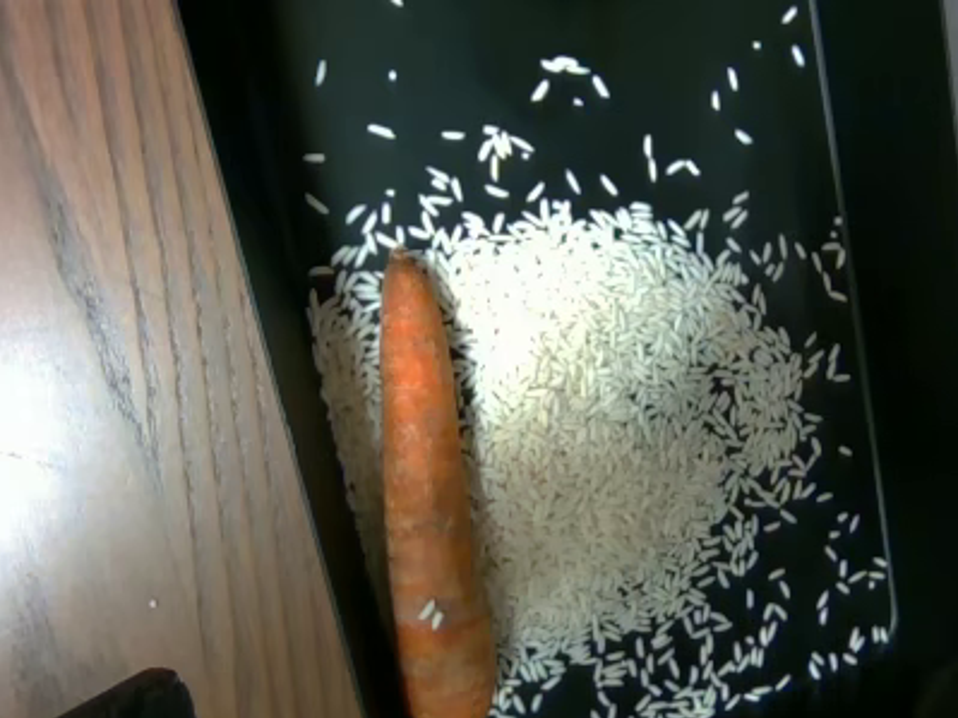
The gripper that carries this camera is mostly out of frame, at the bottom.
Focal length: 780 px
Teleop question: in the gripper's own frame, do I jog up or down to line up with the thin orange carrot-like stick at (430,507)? Down
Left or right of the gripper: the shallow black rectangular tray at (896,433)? Right
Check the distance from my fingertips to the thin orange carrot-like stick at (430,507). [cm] Approx. 11.3 cm
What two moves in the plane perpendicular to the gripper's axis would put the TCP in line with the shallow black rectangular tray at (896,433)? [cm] Right by 11.2 cm / down by 3.9 cm
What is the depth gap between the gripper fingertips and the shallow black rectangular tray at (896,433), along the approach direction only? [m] Approx. 0.157 m
